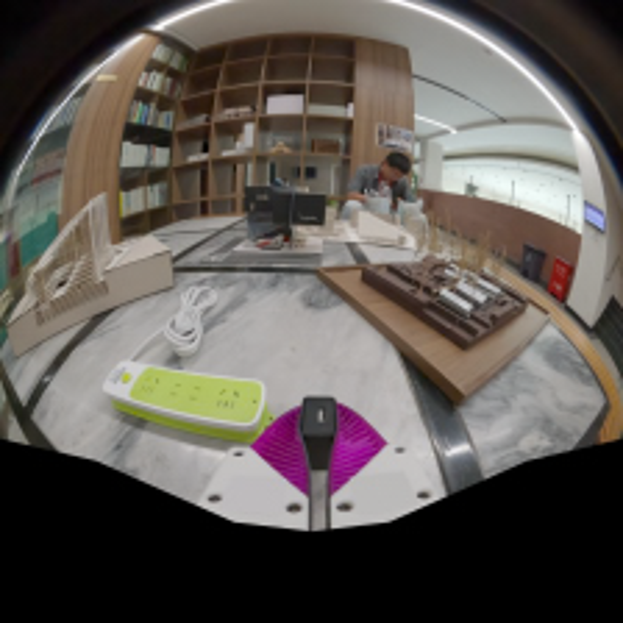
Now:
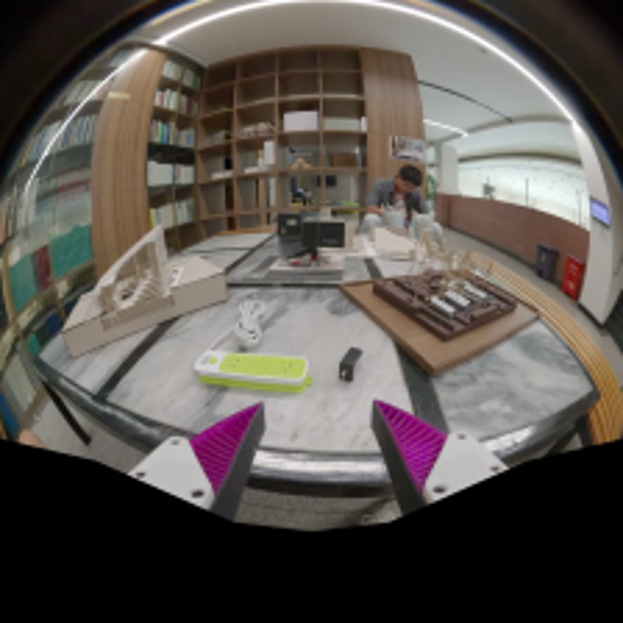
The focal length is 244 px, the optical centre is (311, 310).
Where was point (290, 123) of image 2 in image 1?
[273, 106]
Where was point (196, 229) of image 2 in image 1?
[166, 213]
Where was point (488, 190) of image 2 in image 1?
[471, 189]
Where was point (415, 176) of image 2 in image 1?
[403, 163]
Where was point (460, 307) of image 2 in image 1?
[476, 303]
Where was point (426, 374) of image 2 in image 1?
[451, 401]
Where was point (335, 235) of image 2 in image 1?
[313, 210]
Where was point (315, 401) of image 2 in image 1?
hidden
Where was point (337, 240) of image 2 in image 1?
[316, 217]
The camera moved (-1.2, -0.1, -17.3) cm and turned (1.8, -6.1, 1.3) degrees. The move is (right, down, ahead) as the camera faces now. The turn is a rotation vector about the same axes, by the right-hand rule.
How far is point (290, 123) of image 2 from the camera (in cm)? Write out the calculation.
Match in image 1: (273, 106)
Lens distortion: too large to triangulate
Depth ≈ 229.7 cm
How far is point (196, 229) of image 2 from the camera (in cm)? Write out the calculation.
Match in image 1: (166, 213)
Lens distortion: too large to triangulate
Depth ≈ 290.1 cm
